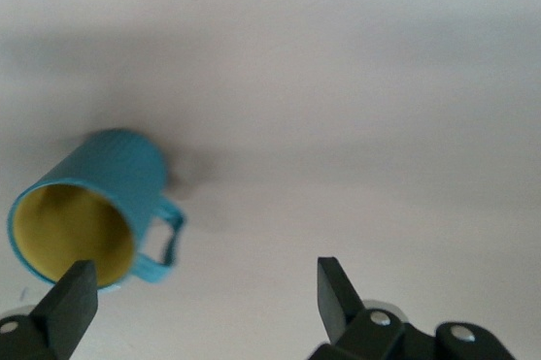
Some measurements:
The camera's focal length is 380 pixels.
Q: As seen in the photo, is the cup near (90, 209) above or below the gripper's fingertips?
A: Above
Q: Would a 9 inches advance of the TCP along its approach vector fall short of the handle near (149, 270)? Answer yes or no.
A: No
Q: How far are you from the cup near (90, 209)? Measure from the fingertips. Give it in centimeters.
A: 14.7 centimeters
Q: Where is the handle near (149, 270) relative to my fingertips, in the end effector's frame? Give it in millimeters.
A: Left by 49 millimeters; down by 57 millimeters; forward by 105 millimeters
